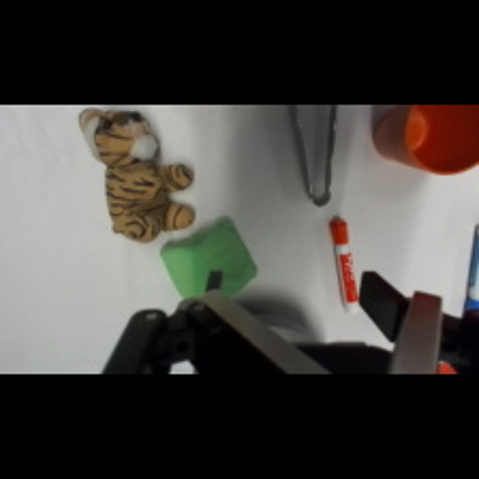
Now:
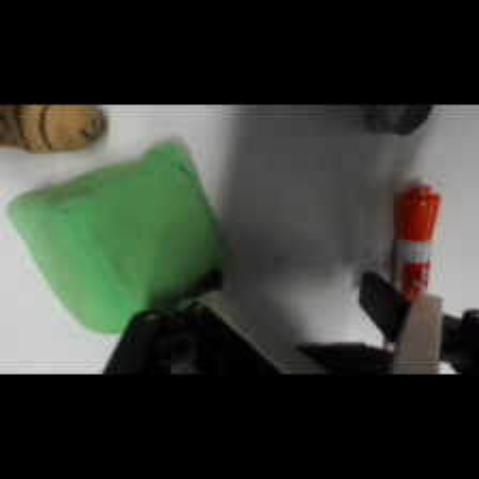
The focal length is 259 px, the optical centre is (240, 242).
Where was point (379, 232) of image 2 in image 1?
[326, 242]
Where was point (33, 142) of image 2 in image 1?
[169, 227]
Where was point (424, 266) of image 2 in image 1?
[348, 255]
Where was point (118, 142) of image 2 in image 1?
[200, 220]
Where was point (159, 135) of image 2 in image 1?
[217, 215]
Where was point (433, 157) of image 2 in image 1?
[342, 206]
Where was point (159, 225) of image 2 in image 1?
[224, 254]
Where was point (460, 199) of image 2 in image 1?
[361, 222]
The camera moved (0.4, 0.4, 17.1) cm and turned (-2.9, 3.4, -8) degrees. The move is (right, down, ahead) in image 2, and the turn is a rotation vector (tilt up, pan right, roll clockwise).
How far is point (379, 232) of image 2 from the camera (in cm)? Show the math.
Same point in image 1: (326, 242)
Lens distortion: small
With the camera's turn undone = (326, 242) rotated by (2.9, -3.4, 8) degrees = (309, 240)
Shift in x = 309 - 379 = -70 px
Pixels from centre = 309 - 240 = 69 px
Depth = (focal length × move right - pixels from centre × move ahead) / shift = (259 × 0.4 - 69 × 17.1) / (-70) = (103.6 - 1179.9) / (-70) = -1076.3 / (-70) = 15.4 cm
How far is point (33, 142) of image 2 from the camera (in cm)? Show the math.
Same point in image 1: (169, 227)
Lens distortion: small
With the camera's turn undone = (169, 227) rotated by (2.9, -3.4, 8) degrees = (156, 202)
Shift in x = 156 - 33 = 123 px
Pixels from centre = 156 - 240 = -84 px
Depth = (focal length × move right - pixels from centre × move ahead) / shift = (259 × 0.4 - (-84) × 17.1) / 123 = (103.6 - (-1436.4)) / 123 = 1540 / 123 = 12.5 cm
